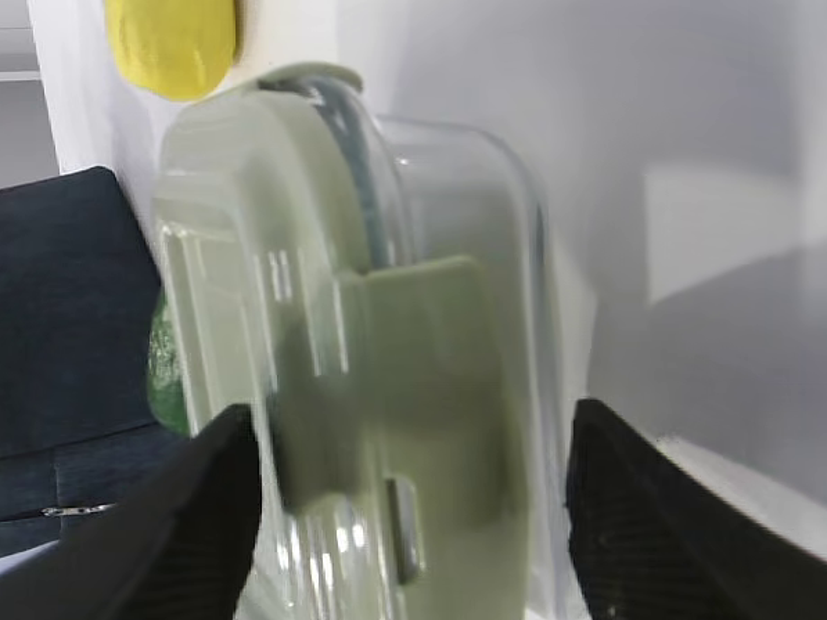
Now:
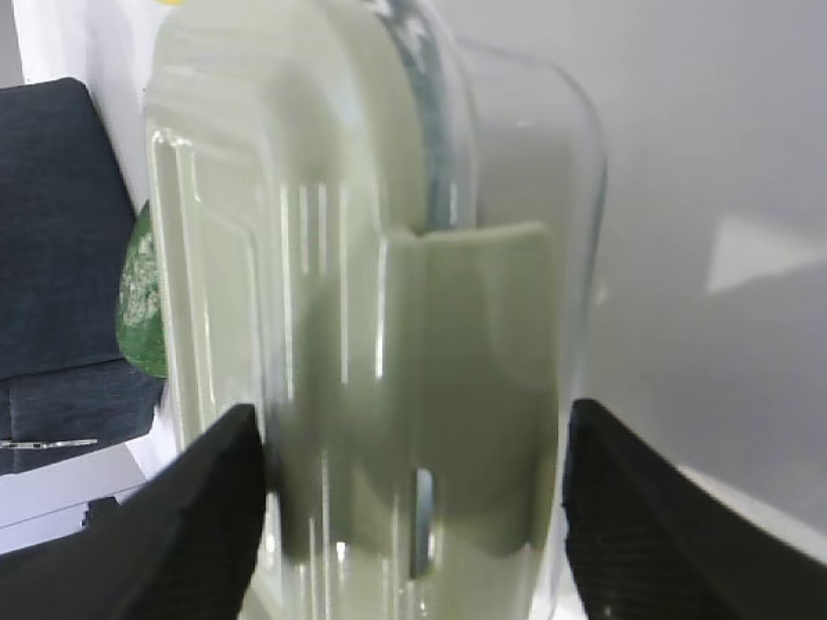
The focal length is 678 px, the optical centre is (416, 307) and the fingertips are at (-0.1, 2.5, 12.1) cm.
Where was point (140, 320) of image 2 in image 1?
[168, 383]
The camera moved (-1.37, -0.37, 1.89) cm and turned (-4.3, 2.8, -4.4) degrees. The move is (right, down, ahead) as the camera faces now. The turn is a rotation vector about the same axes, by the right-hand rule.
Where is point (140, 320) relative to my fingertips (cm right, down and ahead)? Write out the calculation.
In image 1: (168, 383)
Lens distortion: small, but the parallax is too slight for a reliable depth
Depth ≈ 29.1 cm
Right of the camera ≈ -11.7 cm
Down from the camera ≈ 0.6 cm
From the fingertips = (right, down, depth) - fingertips = (-11.7, 0.6, 29.1) - (-0.1, 2.5, 12.1) = (-11.6, -1.9, 17.0) cm
Between the fingers? no
